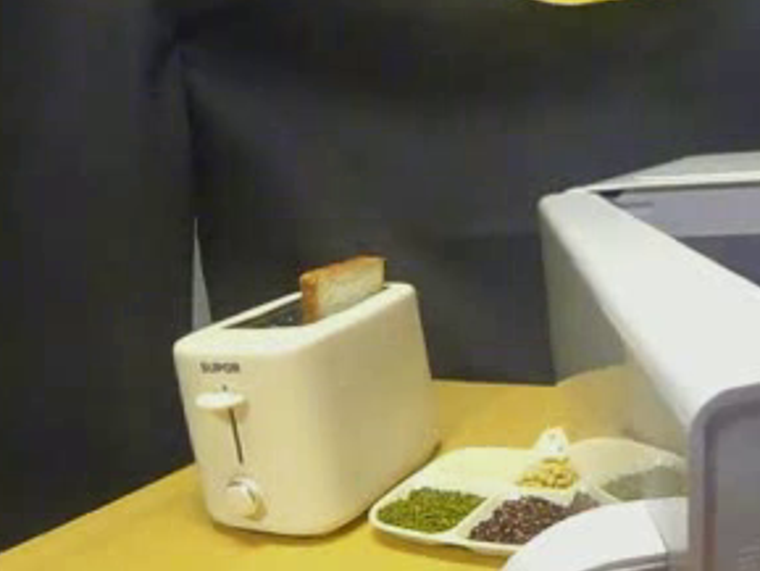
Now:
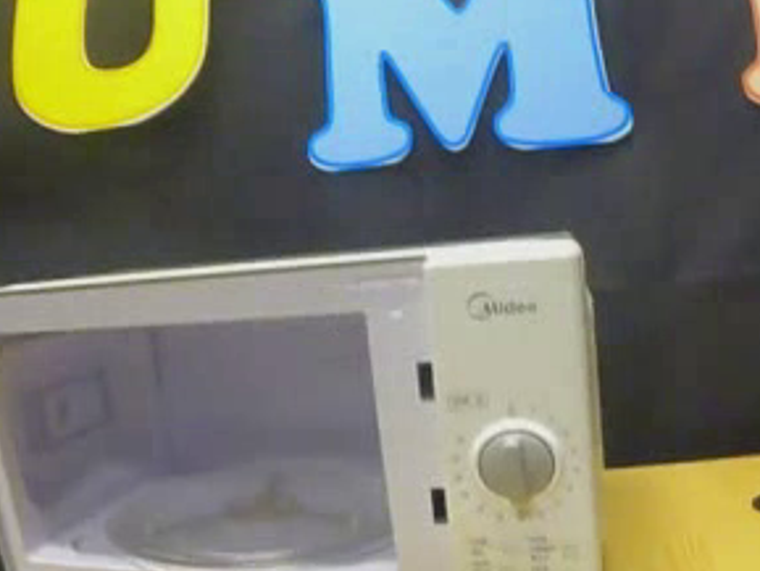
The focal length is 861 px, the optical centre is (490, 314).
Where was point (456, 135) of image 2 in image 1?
out of view
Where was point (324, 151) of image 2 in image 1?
out of view
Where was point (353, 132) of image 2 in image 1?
out of view
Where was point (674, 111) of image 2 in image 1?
out of view
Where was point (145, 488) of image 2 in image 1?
hidden
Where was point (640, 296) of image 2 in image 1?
out of view
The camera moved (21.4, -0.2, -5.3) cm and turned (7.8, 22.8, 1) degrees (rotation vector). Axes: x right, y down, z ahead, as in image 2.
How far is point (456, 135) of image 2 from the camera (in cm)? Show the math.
Same point in image 1: out of view, so can't triangulate
Depth by eye ≈ 81.4 cm
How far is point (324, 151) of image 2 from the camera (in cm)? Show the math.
Same point in image 1: out of view, so can't triangulate
Depth by eye ≈ 83.0 cm
